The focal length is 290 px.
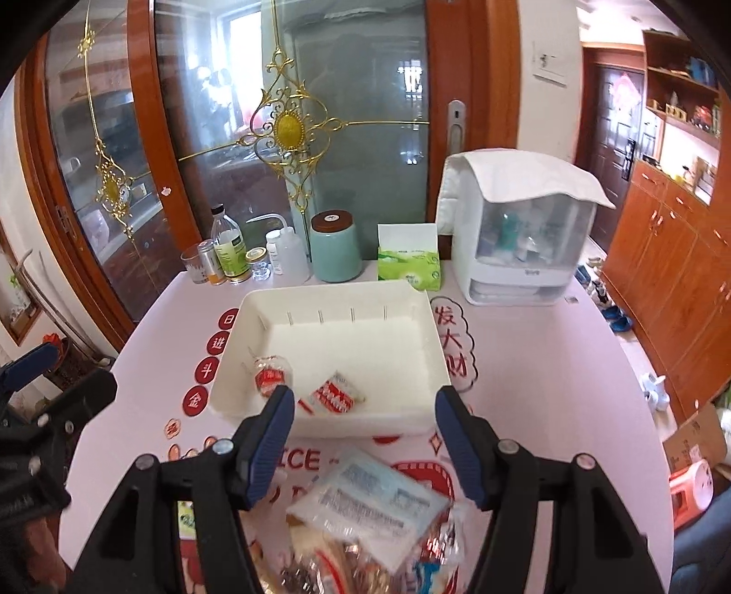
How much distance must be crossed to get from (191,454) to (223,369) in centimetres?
15.5

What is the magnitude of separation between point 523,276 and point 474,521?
0.403 m

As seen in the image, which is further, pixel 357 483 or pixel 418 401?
pixel 418 401

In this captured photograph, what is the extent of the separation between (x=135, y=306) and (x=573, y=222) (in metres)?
1.508

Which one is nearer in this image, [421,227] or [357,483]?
[357,483]

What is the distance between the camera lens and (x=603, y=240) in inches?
77.45

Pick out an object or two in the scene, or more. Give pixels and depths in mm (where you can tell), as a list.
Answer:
- white-blue packet [368, 503]: 245 mm
- white rectangular bin [438, 331]

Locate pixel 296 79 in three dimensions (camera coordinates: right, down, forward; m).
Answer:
(-0.137, -0.441, 0.436)

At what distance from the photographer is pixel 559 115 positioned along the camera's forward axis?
40.7cm

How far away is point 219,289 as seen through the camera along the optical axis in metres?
0.635

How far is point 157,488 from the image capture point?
0.158ft

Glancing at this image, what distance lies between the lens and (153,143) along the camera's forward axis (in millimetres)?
471

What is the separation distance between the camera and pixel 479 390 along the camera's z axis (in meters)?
0.396

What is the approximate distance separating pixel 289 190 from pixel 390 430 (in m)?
0.532

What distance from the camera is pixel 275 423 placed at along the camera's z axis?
9.0 cm

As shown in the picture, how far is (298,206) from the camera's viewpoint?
2.045ft

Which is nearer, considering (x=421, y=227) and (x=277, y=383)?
(x=277, y=383)

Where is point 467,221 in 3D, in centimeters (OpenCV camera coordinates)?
(17.9, -13.5, 46.8)
